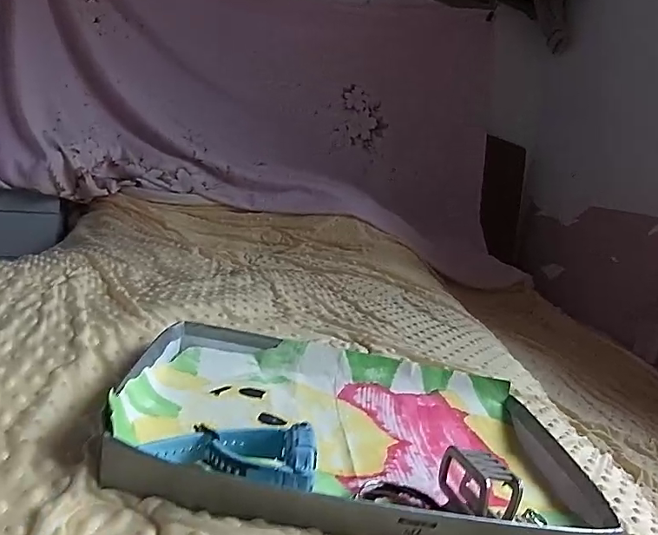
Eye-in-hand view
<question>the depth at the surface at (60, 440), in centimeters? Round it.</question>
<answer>29</answer>
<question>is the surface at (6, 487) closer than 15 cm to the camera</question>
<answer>no</answer>
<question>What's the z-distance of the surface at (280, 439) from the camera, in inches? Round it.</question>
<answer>13</answer>
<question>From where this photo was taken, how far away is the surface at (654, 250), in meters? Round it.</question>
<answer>1.28</answer>
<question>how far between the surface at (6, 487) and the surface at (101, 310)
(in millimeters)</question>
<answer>320</answer>
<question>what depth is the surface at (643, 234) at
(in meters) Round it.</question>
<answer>1.33</answer>
